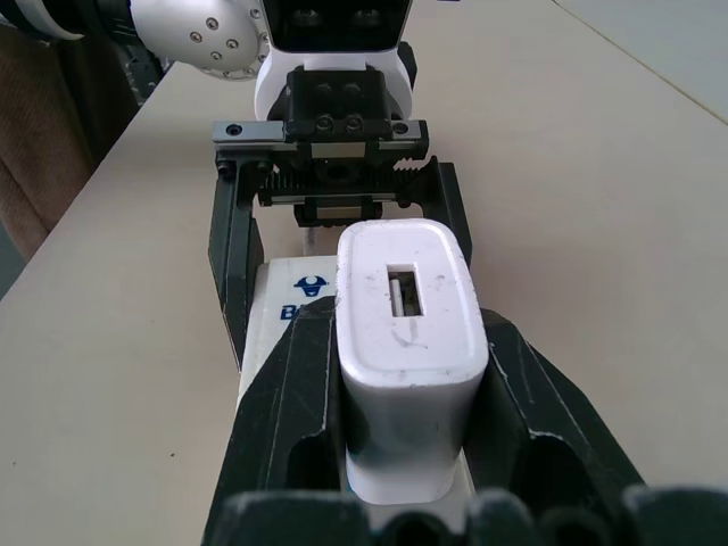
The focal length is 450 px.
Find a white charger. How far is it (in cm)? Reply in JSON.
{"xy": [407, 341], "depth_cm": 6.9}
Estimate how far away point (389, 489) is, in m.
0.085
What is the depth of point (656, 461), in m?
0.153
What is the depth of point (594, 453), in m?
0.059
